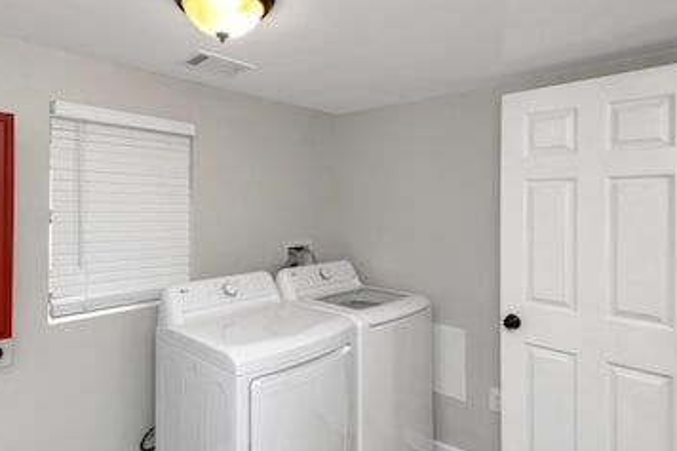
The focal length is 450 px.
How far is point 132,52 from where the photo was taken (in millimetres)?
1912

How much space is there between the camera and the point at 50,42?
5.84 ft

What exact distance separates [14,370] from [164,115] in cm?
132

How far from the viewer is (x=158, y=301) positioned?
7.47 ft

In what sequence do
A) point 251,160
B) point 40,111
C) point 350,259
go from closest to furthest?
point 40,111 < point 251,160 < point 350,259

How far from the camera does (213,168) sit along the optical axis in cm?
252

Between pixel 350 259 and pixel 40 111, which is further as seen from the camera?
pixel 350 259

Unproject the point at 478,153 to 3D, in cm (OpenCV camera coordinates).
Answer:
(79, -43, 261)

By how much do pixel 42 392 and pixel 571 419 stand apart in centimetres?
234

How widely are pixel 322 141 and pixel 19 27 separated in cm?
195

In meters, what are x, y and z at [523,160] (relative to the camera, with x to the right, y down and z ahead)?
(0.90, -0.33, 2.27)

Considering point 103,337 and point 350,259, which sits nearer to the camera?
point 103,337

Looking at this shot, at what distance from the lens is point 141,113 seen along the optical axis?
7.08ft

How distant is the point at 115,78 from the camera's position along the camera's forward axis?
2.05 meters

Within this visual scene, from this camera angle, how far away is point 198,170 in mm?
2444

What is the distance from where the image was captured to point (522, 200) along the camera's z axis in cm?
229

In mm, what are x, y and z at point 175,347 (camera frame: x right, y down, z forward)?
(-727, 527, 1999)

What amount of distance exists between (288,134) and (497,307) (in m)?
1.64

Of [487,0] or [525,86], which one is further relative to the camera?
[525,86]

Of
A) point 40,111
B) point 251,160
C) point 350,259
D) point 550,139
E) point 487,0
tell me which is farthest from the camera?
point 350,259

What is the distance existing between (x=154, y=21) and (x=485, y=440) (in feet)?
8.77

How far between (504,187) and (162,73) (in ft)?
6.05

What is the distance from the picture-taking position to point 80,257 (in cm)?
201
